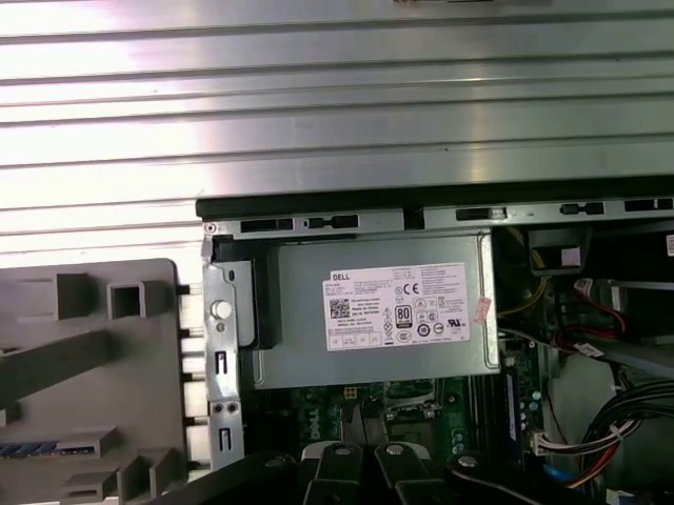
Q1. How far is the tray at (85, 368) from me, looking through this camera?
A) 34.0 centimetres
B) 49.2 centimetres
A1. A

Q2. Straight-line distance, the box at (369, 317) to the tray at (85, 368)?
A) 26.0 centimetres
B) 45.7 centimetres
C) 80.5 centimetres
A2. A

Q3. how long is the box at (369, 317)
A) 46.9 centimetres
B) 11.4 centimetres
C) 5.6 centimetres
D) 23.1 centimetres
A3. B

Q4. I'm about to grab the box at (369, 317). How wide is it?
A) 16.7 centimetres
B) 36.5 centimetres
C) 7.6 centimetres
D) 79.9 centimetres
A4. C

